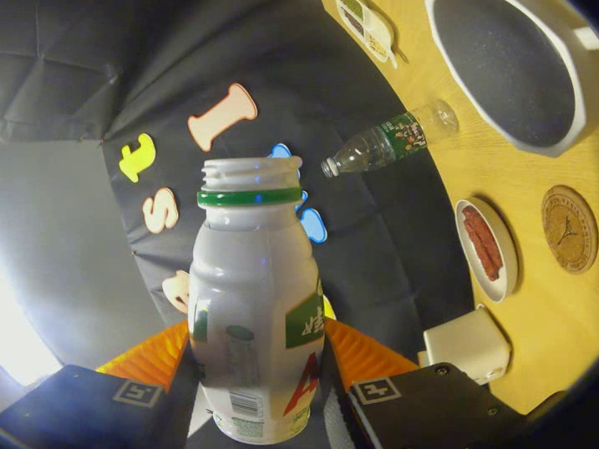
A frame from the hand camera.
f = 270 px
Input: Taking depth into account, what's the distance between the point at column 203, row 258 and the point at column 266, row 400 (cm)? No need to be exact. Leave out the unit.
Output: 8
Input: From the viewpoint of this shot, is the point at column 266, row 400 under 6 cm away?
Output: Nope.
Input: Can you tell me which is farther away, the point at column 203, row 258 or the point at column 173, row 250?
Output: point at column 173, row 250
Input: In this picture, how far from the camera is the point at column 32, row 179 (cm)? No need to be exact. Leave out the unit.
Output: 79
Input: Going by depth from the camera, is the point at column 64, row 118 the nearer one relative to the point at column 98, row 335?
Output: Yep.
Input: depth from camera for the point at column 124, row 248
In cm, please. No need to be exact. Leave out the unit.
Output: 123
